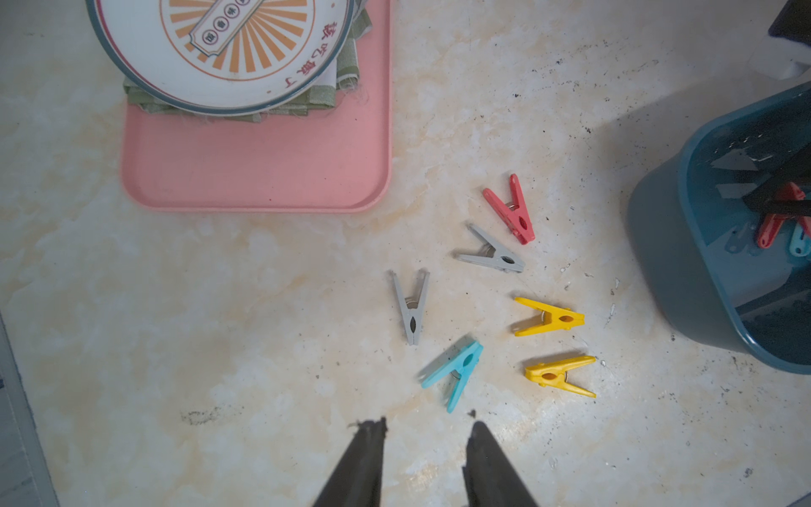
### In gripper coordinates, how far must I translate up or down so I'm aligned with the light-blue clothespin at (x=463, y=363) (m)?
down: 0.077 m

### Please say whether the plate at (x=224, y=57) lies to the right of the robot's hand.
no

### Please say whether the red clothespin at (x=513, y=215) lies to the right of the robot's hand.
yes

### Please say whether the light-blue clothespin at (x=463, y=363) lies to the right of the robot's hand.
yes

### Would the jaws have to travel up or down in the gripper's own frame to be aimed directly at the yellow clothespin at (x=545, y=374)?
down

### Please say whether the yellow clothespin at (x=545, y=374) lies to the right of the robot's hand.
yes

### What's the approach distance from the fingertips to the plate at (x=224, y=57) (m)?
0.218 m

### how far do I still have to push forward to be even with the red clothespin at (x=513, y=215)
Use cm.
16.2 cm

